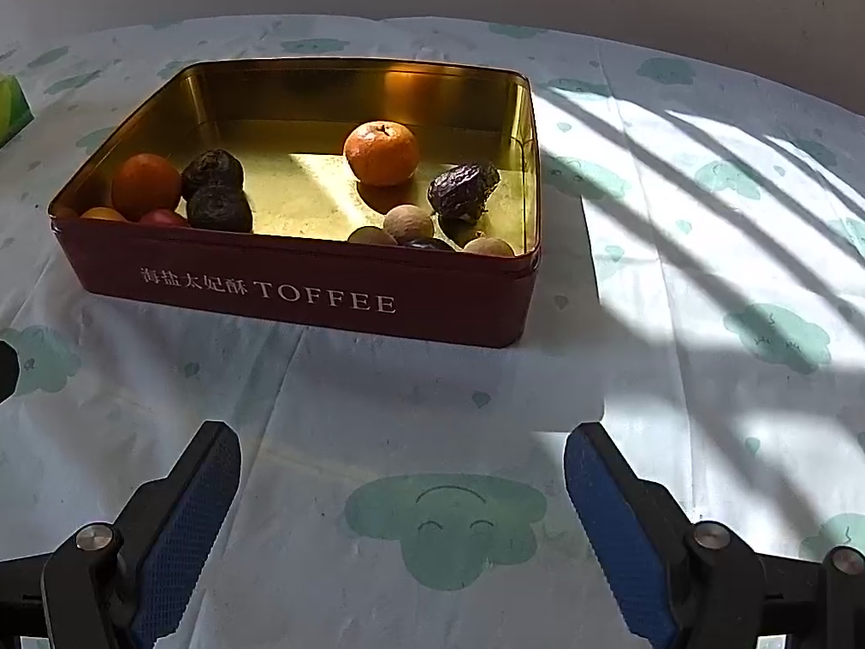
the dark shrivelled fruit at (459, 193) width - 1 inch
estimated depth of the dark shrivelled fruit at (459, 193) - 10 inches
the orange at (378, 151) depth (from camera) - 11 inches
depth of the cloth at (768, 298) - 9 inches
